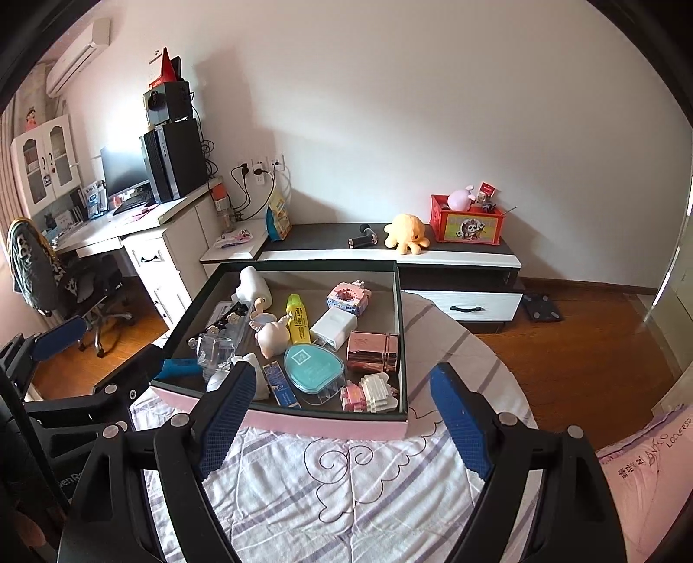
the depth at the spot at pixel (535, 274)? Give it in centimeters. Roughly 140.6 cm
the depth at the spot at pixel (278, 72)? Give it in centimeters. Roughly 89.4 cm
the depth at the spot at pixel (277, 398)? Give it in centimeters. Roughly 25.8 cm
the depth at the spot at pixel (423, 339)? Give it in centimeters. Roughly 32.5 cm
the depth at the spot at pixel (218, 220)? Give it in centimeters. Roughly 125.8 cm
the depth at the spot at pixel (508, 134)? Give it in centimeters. Roughly 94.6 cm
